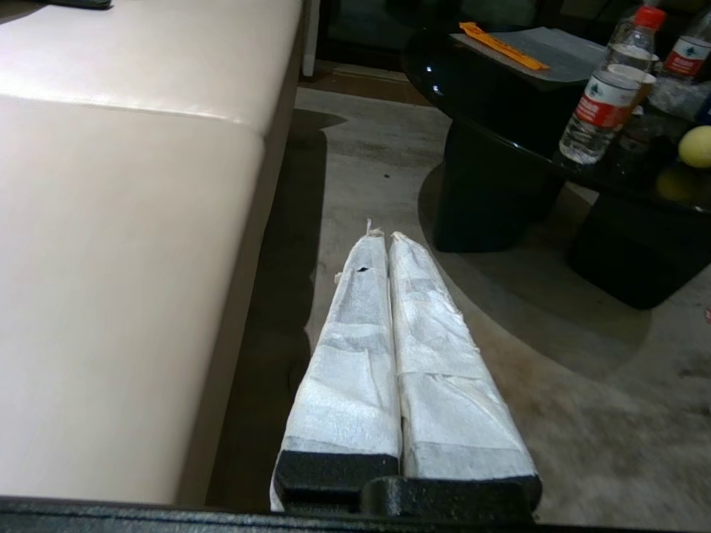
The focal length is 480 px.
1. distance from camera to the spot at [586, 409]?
~94.6 cm
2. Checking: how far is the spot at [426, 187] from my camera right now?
~150.4 cm
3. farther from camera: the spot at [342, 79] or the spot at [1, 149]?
the spot at [342, 79]
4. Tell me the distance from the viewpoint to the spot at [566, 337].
~109.4 cm
